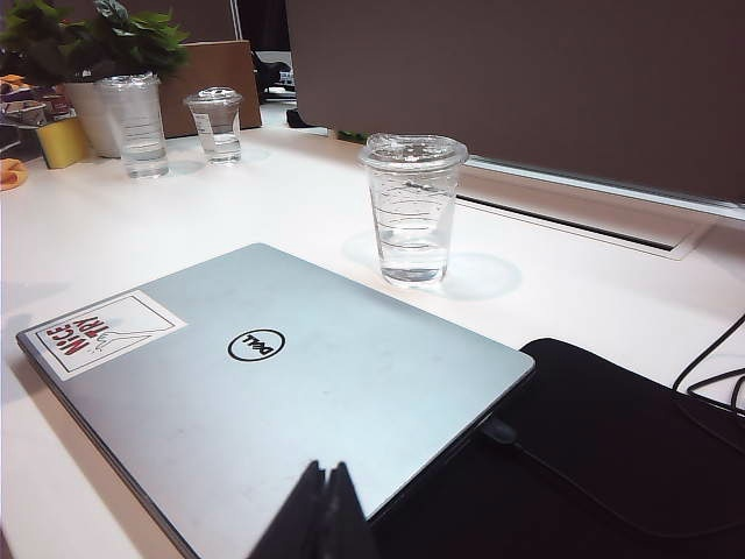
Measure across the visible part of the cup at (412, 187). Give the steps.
True span ≈ 13.6 cm
Endpoints: (410, 284), (414, 135)
Span in pixels = √((414 - 410)² + (284 - 135)²) = 149 px
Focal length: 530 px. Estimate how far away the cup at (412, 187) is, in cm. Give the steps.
Distance from the camera = focal length · true span / span in pixels = 530 · 13.6 / 149 = 48.4 cm
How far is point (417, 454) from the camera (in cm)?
28.2
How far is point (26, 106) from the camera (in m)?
1.12
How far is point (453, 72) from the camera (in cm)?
79.3
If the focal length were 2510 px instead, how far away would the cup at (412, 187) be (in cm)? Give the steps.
Distance from the camera = focal length · true span / span in pixels = 2510 · 13.6 / 149 = 229.1 cm
